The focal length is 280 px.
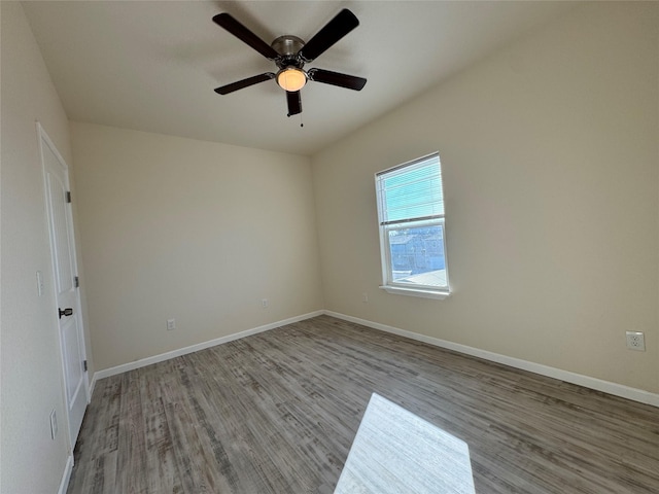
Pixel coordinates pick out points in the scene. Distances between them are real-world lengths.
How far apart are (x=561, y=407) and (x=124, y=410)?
331 cm

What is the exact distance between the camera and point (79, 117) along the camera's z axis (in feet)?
9.21

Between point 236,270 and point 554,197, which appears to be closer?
point 554,197

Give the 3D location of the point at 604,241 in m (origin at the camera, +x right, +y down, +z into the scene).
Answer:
(1.92, -0.04, 1.92)

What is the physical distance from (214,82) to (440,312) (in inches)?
123

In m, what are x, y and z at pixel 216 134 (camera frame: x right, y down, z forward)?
(-1.42, -1.42, 3.46)

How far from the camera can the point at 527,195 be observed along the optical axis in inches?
88.7

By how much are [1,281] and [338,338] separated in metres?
3.02

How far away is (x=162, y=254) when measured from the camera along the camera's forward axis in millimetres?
3314

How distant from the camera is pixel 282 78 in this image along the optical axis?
198 cm

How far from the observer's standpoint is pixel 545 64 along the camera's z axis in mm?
2082

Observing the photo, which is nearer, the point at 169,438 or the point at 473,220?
the point at 169,438

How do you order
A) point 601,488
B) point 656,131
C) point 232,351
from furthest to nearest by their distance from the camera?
point 232,351, point 656,131, point 601,488

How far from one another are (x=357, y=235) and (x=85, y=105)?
3.22 m

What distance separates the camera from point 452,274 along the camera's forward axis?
2.82 meters

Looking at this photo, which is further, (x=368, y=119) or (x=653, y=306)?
(x=368, y=119)

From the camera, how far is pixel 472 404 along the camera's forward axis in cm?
198

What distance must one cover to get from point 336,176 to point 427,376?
9.63 ft

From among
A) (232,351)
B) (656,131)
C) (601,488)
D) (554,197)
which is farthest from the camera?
(232,351)

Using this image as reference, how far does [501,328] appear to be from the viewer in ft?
8.19

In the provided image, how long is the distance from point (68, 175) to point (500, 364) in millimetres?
4311

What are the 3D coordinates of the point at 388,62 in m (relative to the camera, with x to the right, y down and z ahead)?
(0.50, -1.55, 2.32)

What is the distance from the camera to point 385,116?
3.35m
